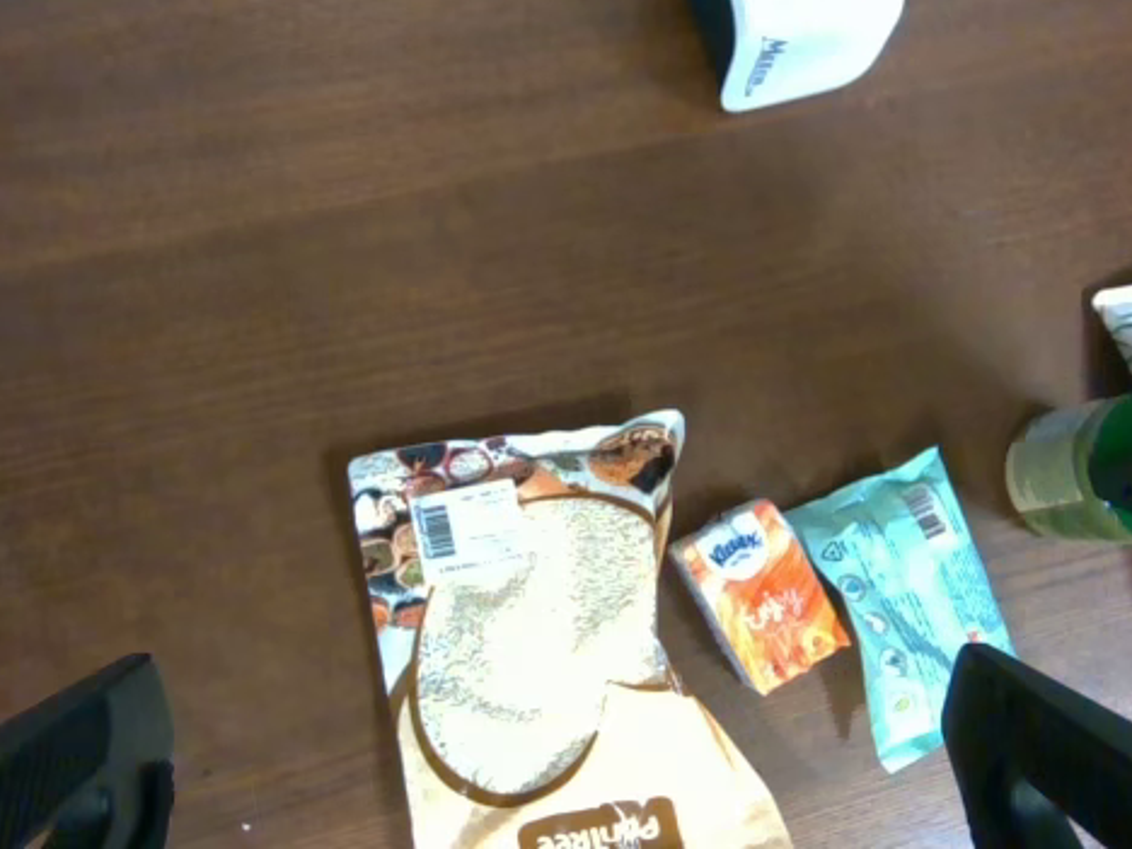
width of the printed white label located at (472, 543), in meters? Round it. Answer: 0.05 m
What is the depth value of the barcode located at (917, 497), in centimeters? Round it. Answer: 36 cm
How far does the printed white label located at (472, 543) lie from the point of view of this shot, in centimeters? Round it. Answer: 36 cm
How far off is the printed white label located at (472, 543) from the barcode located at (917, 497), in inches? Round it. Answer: 8 in
